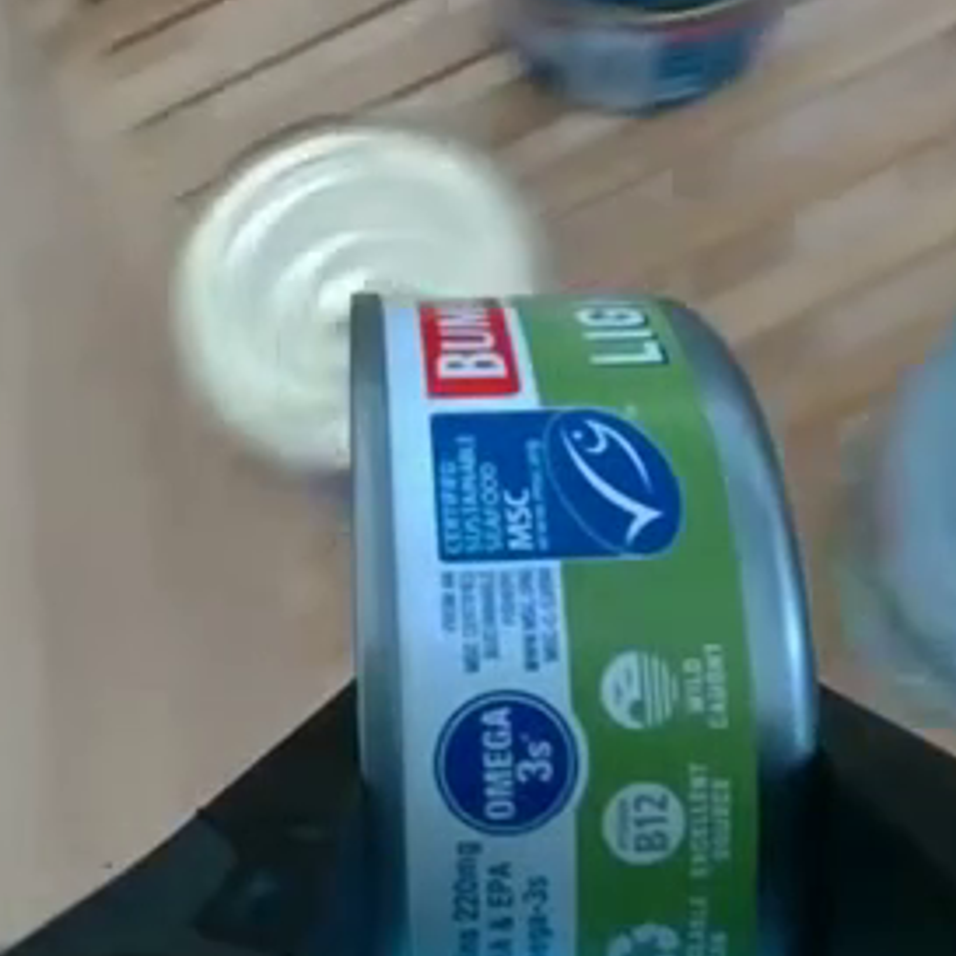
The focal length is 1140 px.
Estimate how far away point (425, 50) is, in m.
0.317
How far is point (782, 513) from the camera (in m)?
0.089
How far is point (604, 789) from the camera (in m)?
0.081
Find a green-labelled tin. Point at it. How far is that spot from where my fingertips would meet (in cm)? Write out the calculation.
Where the fingertips would meet: at (555, 740), depth ≈ 10.9 cm
Green-labelled tin: at (576, 775), depth ≈ 8.1 cm
Ahead = object depth − fingertip depth = 8.1 − 10.9 = -2.8 cm
Right of the fingertips ≈ -0.1 cm
Down from the fingertips ≈ -0.2 cm
Distance = √(ahead² + right² + down²) = √((-2.8)² + (-0.1)² + (-0.2)²) = 2.8 cm
